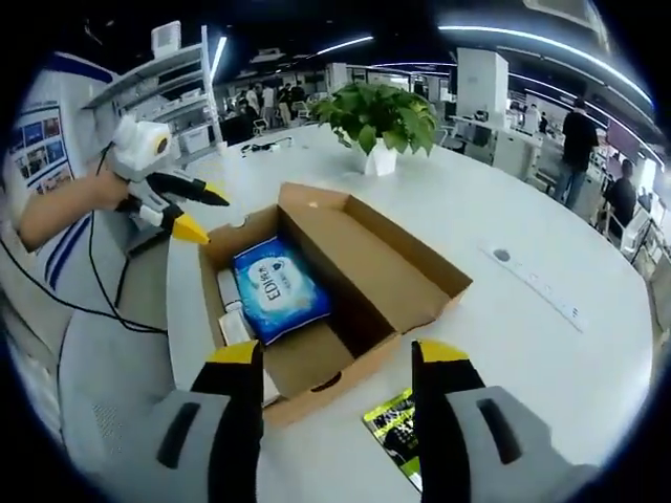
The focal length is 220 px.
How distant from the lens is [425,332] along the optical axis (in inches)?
10.26

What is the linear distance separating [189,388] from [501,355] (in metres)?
0.42

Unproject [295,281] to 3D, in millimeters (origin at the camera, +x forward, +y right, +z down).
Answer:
(308, -59, 48)

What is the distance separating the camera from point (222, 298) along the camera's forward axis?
0.29 m

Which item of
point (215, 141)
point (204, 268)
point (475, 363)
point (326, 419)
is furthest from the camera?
point (215, 141)

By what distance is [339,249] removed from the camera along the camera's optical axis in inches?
11.41

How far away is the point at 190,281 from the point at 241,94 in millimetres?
5938

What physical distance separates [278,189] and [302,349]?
501 mm

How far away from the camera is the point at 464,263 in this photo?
0.35 m

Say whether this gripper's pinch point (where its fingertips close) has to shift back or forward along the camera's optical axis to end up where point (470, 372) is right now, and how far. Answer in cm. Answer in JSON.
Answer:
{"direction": "back", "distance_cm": 6.5}

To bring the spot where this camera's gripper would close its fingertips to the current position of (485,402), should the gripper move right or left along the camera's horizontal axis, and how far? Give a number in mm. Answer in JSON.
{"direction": "right", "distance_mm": 34}

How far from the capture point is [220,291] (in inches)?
11.83

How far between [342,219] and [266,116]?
552.5cm

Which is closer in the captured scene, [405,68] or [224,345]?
[224,345]

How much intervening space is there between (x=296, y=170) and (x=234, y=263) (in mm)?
505

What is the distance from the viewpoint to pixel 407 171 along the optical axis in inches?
26.87

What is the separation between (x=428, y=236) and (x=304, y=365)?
1.075ft

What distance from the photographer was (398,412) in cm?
18.5

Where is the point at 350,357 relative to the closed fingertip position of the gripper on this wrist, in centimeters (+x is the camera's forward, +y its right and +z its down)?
(11.5, 0.6, 7.8)

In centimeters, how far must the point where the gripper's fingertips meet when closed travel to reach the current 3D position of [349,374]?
6.6

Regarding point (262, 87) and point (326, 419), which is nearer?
point (326, 419)

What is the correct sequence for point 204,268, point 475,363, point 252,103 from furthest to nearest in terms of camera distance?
point 252,103
point 204,268
point 475,363

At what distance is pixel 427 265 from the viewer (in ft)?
1.04

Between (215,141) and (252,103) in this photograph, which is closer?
(215,141)

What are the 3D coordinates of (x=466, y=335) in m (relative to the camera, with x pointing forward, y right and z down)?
(0.246, 0.176, 0.121)

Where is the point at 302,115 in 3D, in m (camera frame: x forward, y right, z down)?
(4.817, -0.860, -3.314)

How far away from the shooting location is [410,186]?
59.2 centimetres
